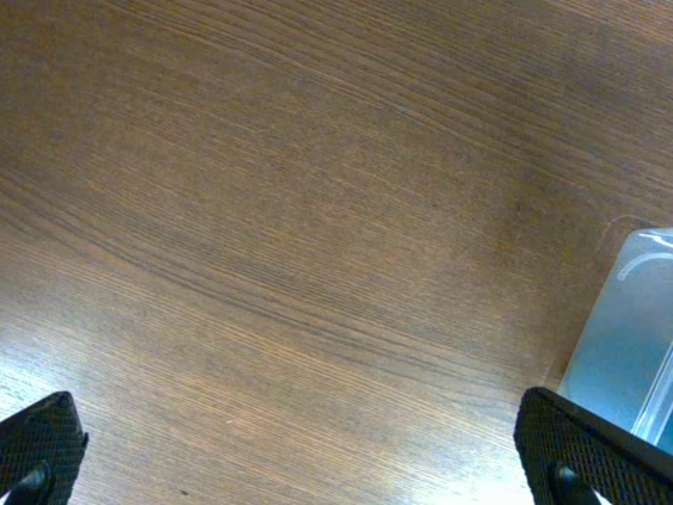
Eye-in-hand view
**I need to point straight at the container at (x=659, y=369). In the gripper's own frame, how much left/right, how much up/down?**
16.8 cm right / 7.0 cm down

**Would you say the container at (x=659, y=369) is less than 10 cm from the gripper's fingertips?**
No

